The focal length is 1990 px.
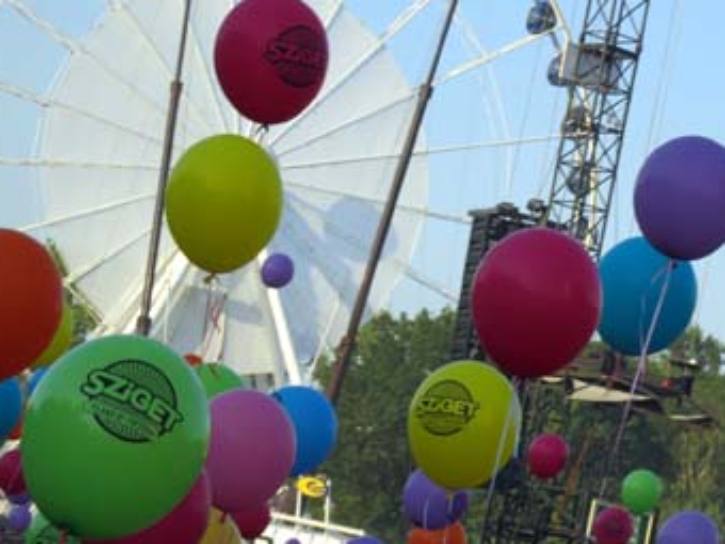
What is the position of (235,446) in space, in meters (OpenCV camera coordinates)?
(-0.50, 0.68, 7.86)

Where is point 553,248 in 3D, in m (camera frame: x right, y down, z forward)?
(0.74, -0.09, 7.67)

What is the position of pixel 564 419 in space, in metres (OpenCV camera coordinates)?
(3.36, 2.45, 33.19)

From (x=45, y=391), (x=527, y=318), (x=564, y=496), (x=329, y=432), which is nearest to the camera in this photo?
(x=45, y=391)

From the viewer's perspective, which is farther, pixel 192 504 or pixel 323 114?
pixel 323 114

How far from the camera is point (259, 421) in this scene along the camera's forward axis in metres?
8.00

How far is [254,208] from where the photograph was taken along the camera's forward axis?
28.2ft

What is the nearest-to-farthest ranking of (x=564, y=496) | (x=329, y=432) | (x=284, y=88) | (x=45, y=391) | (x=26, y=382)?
(x=45, y=391) < (x=284, y=88) < (x=329, y=432) < (x=26, y=382) < (x=564, y=496)

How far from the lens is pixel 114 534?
5.77m

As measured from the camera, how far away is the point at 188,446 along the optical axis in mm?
5689

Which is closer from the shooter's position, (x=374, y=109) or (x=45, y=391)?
(x=45, y=391)

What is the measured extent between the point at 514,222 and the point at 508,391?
55.1ft

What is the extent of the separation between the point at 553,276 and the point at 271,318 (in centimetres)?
2186

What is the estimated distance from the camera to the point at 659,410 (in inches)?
852

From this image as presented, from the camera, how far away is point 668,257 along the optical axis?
8791 mm

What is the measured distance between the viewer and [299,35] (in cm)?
904

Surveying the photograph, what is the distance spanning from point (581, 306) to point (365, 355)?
68.7 meters

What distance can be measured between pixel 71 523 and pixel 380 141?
77.9 feet

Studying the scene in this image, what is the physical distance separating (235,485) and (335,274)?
21471 mm

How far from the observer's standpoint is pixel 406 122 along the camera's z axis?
2936cm

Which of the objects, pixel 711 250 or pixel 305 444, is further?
pixel 305 444

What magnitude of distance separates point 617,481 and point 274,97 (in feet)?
148

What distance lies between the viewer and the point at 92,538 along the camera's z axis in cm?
583
